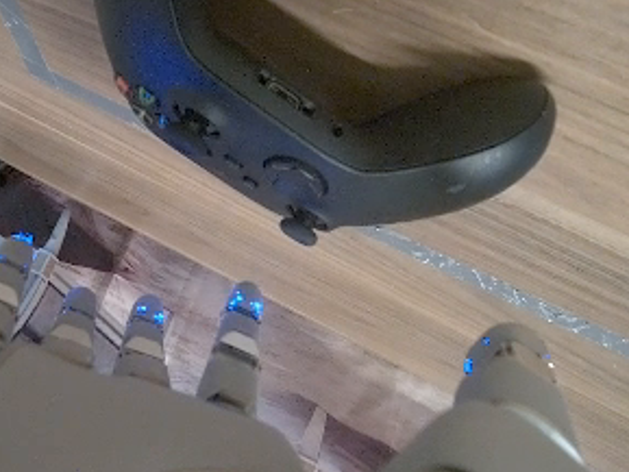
(1) Please estimate how far the controller at column 168, row 40 lies from the surface at column 547, row 25.
Solution: approx. 4.2 inches
(2) hey which is further back, the surface at column 503, row 170 or the surface at column 286, row 394
Solution: the surface at column 286, row 394
